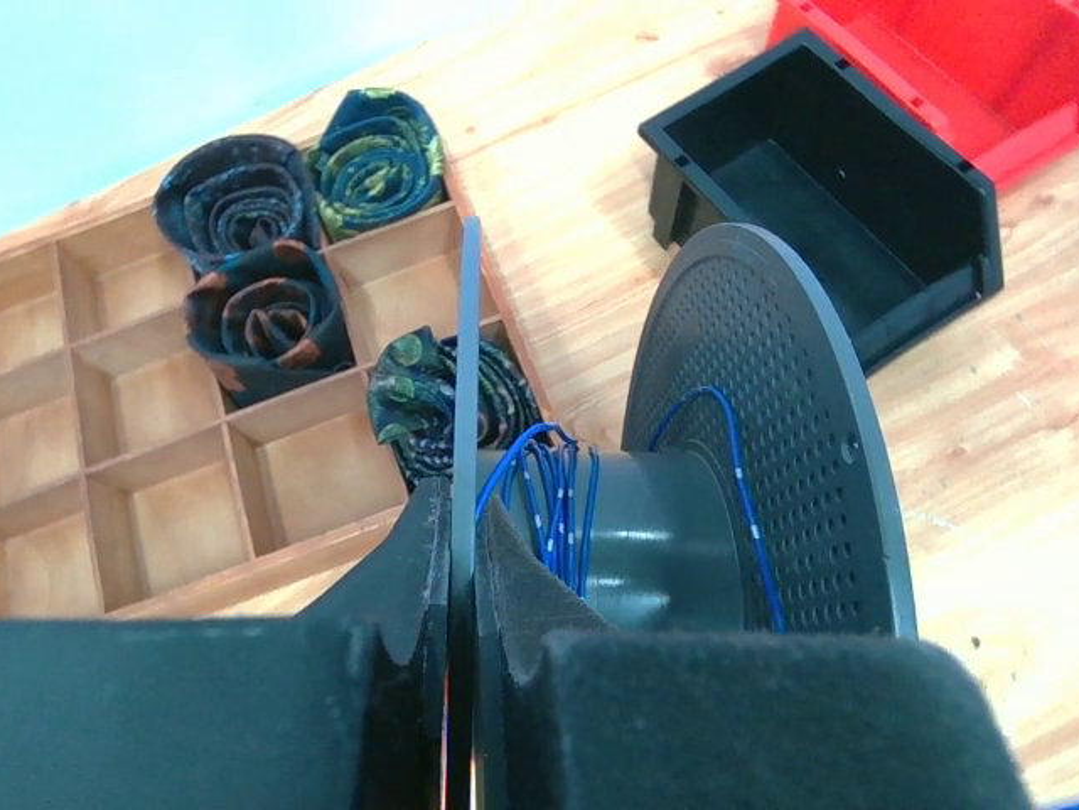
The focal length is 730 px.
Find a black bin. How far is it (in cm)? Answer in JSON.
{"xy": [794, 152], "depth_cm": 46.9}
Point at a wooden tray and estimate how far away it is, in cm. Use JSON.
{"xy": [140, 502], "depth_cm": 44.3}
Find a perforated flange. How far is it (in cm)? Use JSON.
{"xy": [746, 333], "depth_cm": 15.7}
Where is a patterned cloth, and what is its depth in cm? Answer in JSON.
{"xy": [378, 159], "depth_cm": 47.1}
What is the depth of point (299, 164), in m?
0.425
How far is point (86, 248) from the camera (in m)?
0.484
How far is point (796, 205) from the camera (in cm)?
46.2
